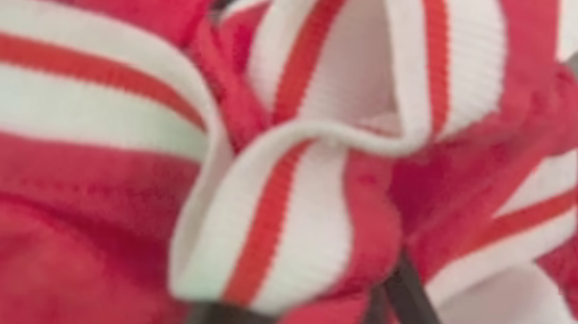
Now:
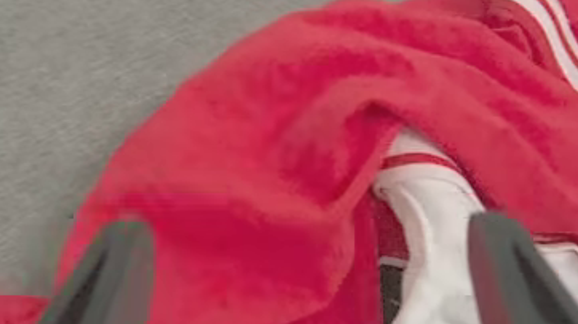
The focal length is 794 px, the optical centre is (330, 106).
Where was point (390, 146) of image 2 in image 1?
moved
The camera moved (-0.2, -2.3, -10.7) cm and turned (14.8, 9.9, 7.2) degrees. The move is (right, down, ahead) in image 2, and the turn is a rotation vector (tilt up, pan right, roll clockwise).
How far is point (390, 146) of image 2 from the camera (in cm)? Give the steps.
Same point in image 1: it moved, so can't triangulate
Depth by eye ≈ 23.1 cm
